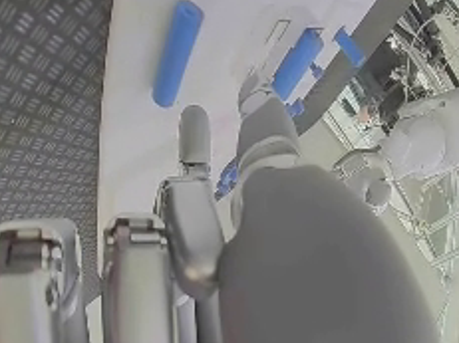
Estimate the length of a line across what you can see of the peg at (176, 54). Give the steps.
Real size ≈ 5.0 cm
Endpoints: (162, 105), (191, 2)
Size in pixels = √((191 - 162)² + (105 - 2)²) = 107 px
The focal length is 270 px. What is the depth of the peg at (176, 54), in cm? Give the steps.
Depth = focal length · real size / size in pixels = 270 · 5.0 / 107 = 12.6 cm
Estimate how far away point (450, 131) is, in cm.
36.9
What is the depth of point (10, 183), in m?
0.117
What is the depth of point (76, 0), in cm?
8.4
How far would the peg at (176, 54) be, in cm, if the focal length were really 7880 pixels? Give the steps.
Depth = focal length · real size / size in pixels = 7880 · 5.0 / 107 = 368.2 cm
